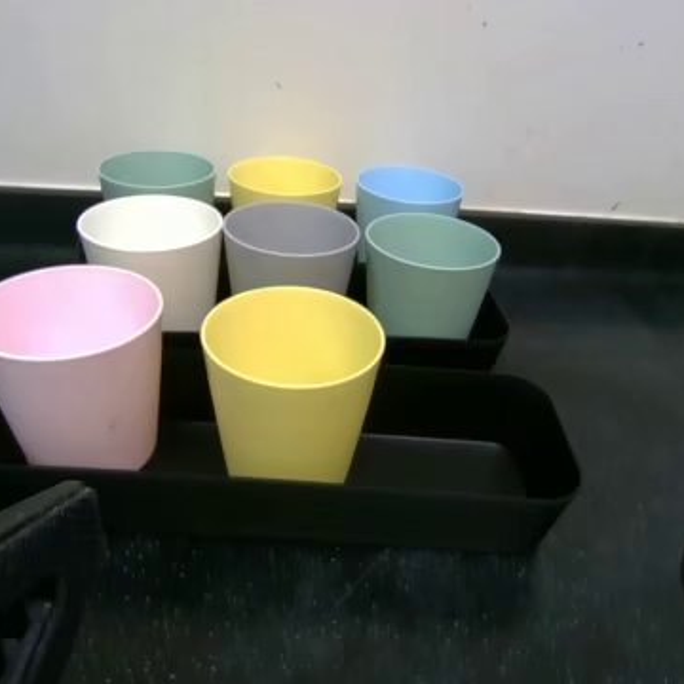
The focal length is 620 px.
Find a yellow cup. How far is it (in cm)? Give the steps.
Pixel: (291, 339)
Endpoints: (284, 477), (296, 287)
Size in pixels = √((296 - 284)² + (477 - 287)²) = 190 px
Real size ≈ 9.1 cm
Distance from the camera = focal length × real size / size in pixels = 620 × 9.1 / 190 = 29.7 cm
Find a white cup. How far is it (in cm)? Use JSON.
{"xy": [149, 234], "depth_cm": 37.8}
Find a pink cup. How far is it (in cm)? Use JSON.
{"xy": [59, 325], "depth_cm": 29.9}
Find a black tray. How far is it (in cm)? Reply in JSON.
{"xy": [464, 475], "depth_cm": 33.0}
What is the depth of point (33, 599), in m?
0.080
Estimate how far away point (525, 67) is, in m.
0.511
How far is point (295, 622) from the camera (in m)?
0.249
